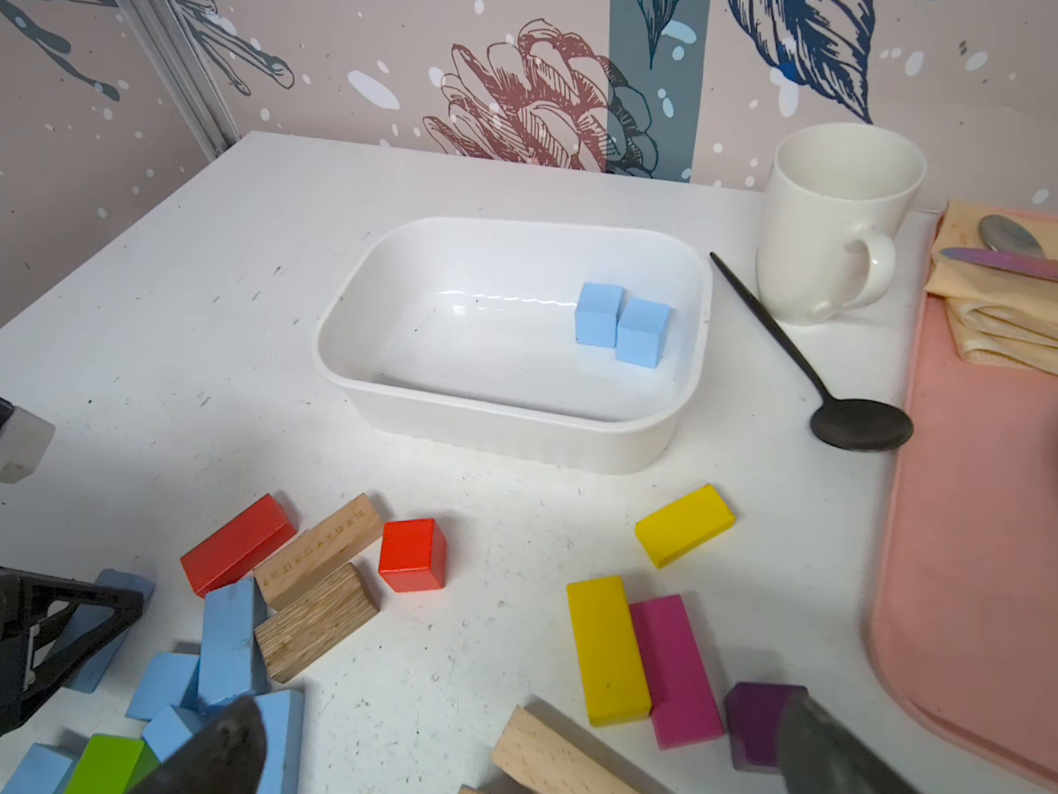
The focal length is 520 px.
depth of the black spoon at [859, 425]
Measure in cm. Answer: Roughly 30.2 centimetres
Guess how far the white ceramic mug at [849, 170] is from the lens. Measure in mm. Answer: Roughly 337 millimetres
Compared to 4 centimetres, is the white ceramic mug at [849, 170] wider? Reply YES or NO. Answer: YES
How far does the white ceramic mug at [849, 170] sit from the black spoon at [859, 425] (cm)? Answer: Roughly 16.0 centimetres
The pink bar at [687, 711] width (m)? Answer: Roughly 0.027 metres
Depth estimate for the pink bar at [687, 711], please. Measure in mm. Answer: Roughly 233 millimetres
